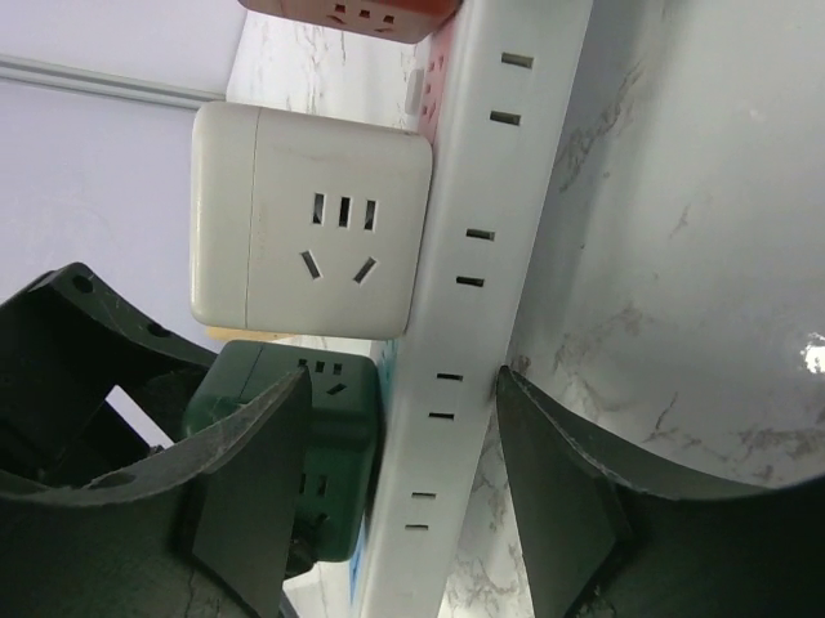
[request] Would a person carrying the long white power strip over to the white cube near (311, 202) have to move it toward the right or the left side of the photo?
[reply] left
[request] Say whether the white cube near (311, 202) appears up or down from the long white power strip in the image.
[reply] down
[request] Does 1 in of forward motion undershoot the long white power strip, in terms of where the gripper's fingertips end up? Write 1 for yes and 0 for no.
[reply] 1
